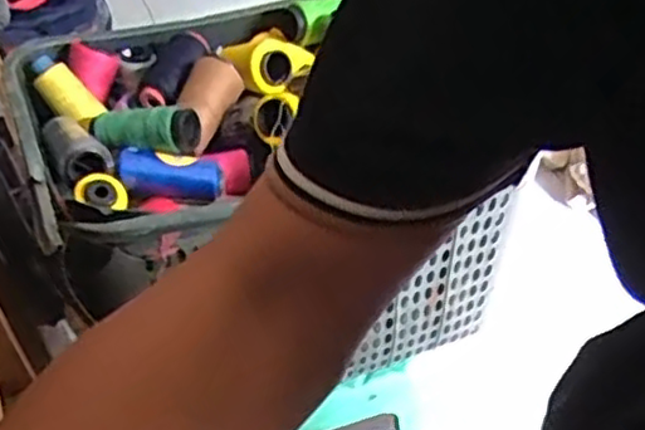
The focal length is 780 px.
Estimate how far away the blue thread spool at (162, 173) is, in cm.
84.5
